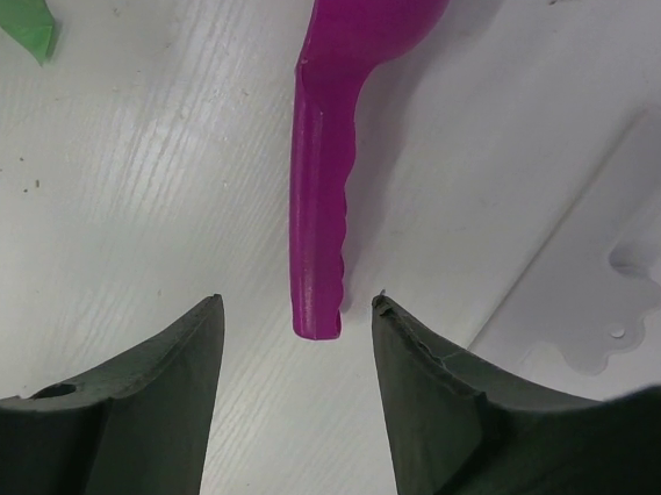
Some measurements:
Operator: right shift needed to reach the flat white plate seen at <582, 310>? Write 1 for yes and 0 for no.
Robot: 1
Operator: Say whether the scoop handle seen at <317, 241> is less than 19 mm from the pincer tips. Write 1 for yes and 0 for no.
Robot: 0
Operator: Robot, how far forward along the gripper's axis is the flat white plate seen at <582, 310> from your fingertips (millimetres)? Tell me briefly.
Robot: Approx. 14 mm.
